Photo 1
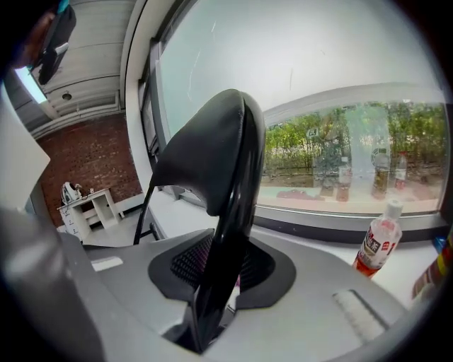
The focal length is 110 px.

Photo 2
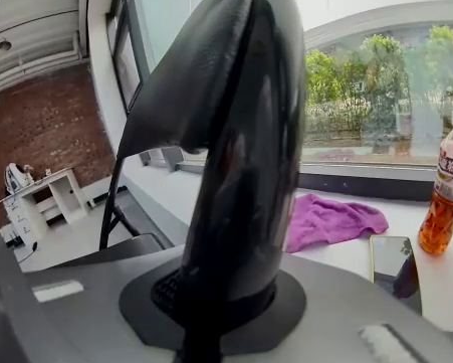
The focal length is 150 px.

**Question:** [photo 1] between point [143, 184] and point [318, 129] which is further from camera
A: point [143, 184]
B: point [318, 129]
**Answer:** A

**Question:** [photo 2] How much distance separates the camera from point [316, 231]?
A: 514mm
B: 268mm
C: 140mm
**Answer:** B

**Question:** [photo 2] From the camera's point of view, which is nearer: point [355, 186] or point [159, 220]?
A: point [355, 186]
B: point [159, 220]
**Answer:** A

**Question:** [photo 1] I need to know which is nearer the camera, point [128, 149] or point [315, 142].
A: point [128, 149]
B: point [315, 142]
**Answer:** B

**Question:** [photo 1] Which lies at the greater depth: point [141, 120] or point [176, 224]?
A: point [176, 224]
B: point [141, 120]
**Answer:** B

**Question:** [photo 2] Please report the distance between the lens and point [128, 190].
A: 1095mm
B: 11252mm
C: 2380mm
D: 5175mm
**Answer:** C

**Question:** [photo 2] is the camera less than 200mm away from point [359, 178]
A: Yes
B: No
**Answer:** B

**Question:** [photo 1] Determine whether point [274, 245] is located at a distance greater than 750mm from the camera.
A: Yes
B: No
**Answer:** B

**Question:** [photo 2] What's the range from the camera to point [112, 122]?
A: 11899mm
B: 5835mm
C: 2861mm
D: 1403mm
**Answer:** D

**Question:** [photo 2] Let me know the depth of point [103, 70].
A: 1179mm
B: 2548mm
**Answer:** A

